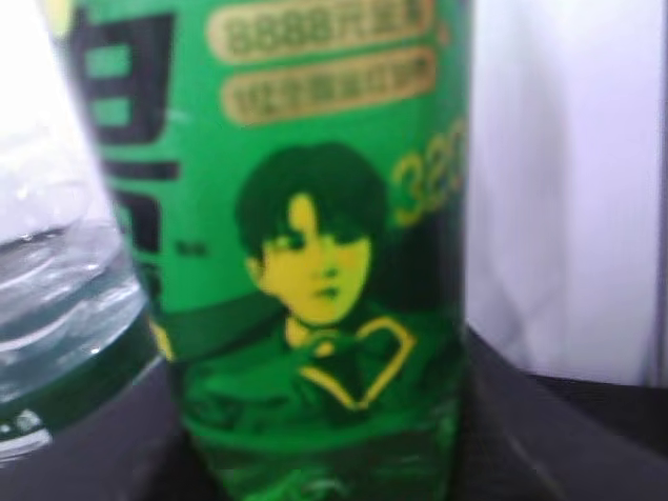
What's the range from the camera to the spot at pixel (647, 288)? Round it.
Approximately 16 cm
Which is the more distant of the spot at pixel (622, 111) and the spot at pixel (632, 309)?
The spot at pixel (632, 309)
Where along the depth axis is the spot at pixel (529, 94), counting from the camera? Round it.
Approximately 15 cm
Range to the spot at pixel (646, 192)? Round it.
Approximately 15 cm
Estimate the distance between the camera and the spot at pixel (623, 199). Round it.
Approximately 15 cm
